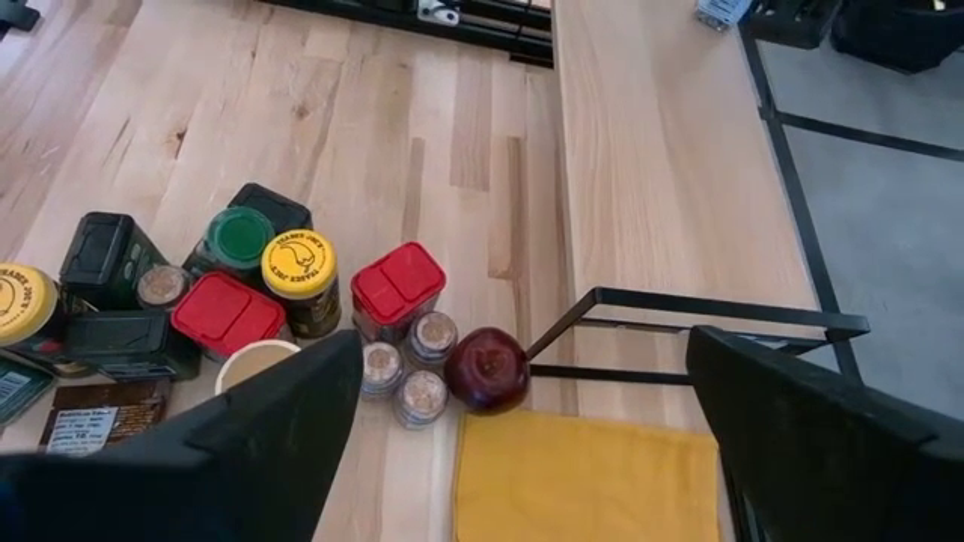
**Question:** How far is the yellow-lidded jar located at (298, 261) from where the fingertips are? Use inches.
**Answer:** 10.3

